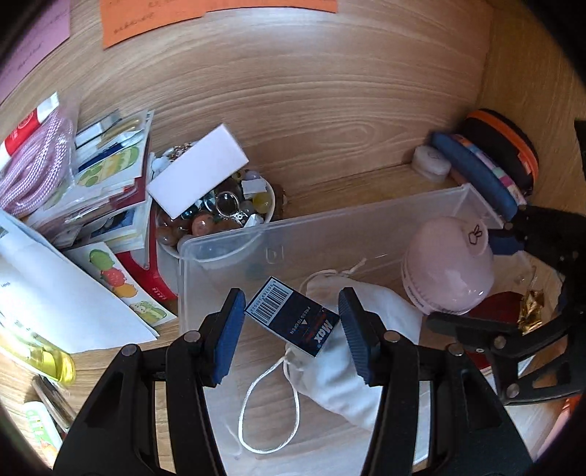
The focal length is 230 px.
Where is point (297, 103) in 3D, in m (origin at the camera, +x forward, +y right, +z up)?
(0.189, 0.004, 0.130)

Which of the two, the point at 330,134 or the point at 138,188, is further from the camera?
the point at 330,134

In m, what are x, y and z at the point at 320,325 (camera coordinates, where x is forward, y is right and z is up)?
(0.112, 0.015, -0.046)

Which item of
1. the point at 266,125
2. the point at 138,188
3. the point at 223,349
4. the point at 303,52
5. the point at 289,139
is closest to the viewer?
the point at 223,349

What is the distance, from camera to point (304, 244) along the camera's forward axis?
0.532ft

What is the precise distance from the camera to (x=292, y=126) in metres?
0.207

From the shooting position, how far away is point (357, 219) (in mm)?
151

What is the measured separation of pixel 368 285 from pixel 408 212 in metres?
0.069

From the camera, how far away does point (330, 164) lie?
0.859 feet

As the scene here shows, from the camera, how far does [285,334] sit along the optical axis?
0.354 ft

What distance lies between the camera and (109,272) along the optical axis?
10.4 cm

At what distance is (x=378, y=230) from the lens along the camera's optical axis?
0.172m

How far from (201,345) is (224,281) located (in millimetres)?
100

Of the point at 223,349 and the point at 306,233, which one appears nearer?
the point at 223,349

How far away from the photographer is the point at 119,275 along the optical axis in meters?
0.110

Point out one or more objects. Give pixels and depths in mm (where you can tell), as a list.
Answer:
- small blue box (293,317): 112 mm
- clear box (366,223)

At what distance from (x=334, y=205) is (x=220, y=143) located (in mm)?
160
